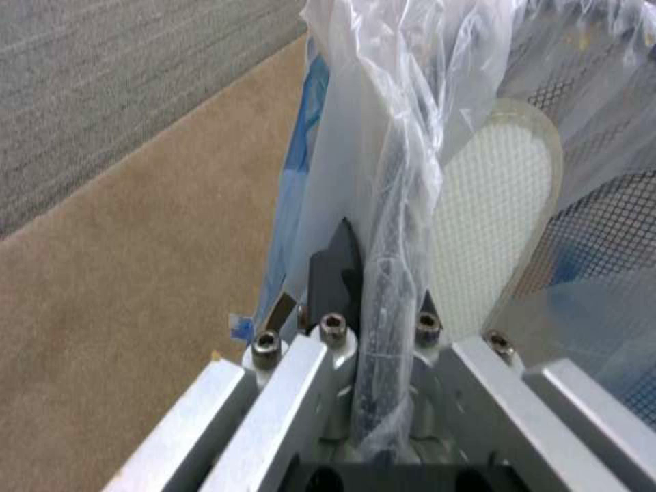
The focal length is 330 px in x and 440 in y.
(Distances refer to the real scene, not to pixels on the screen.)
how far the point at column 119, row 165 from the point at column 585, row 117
~64.3 cm.
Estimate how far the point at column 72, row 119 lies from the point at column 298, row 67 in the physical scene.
~49.4 cm.
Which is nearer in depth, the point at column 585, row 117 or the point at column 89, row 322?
The point at column 585, row 117.
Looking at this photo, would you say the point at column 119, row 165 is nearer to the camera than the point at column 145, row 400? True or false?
False.
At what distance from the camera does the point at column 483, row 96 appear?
~13.2 cm.
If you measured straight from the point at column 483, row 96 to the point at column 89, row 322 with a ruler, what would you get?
~53.2 cm.
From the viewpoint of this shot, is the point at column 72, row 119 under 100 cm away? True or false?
True.
